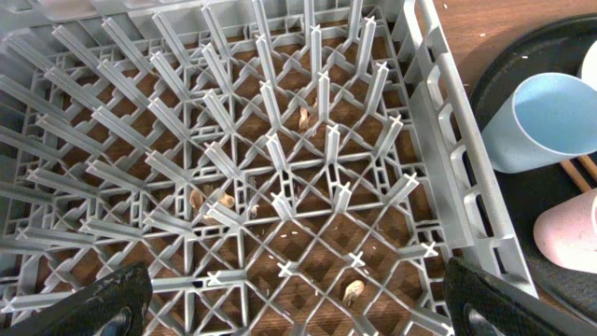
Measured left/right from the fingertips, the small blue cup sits 241 millimeters to the right.
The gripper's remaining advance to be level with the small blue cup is 216 millimeters.
